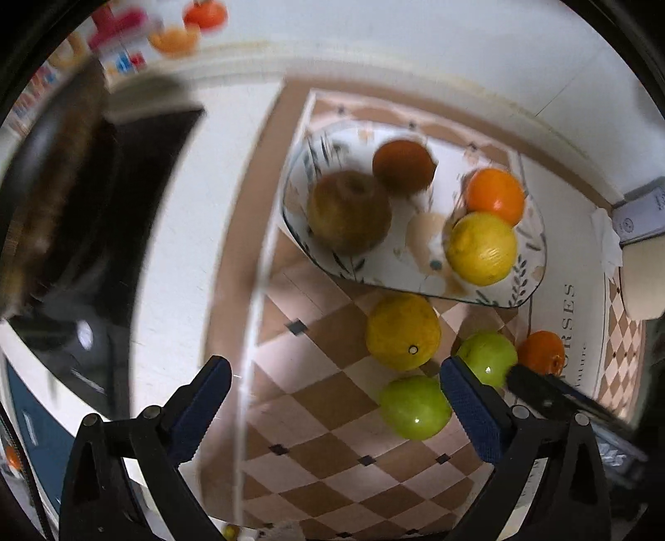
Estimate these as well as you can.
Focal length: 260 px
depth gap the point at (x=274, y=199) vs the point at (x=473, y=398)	15.2 cm.
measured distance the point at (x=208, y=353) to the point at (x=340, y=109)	29.3 cm.
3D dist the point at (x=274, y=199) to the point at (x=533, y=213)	28.2 cm.
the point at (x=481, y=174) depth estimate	19.2 cm.
